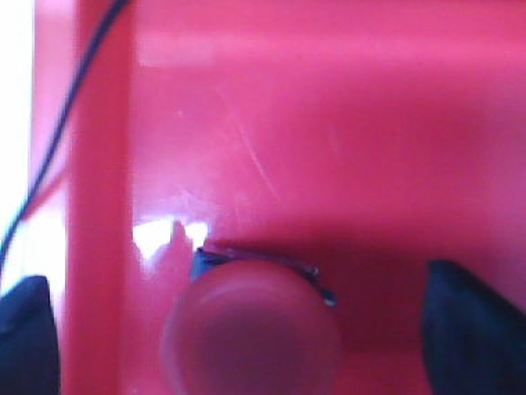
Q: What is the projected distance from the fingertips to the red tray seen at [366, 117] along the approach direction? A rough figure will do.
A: Roughly 0.09 metres.
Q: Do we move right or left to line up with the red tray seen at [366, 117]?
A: Right.
